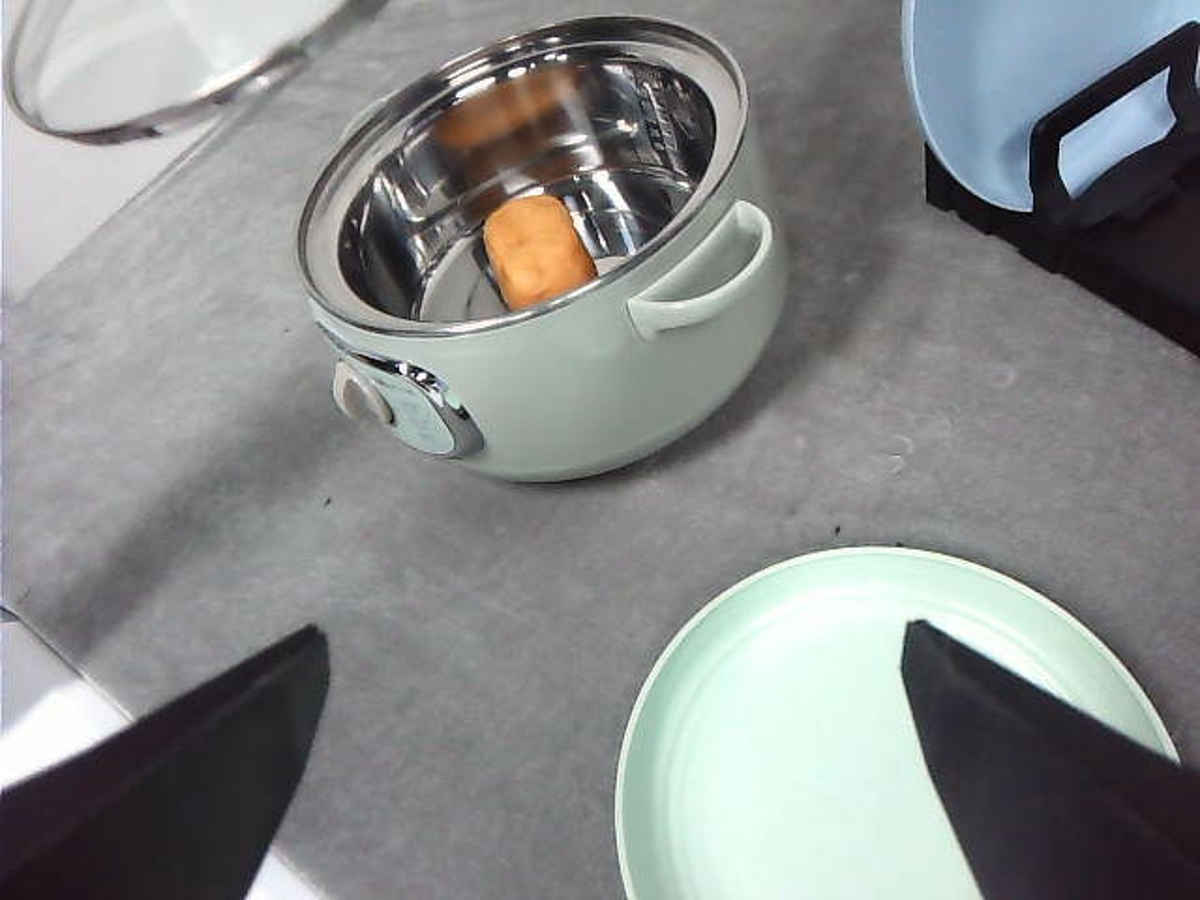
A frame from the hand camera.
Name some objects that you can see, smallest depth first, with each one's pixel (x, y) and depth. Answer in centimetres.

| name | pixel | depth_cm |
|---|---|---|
| light green plate | [771, 750] | 34.7 |
| light blue plate | [981, 74] | 43.4 |
| orange bread piece | [535, 252] | 43.6 |
| black dish rack | [1131, 239] | 44.0 |
| green electric pot | [642, 128] | 48.8 |

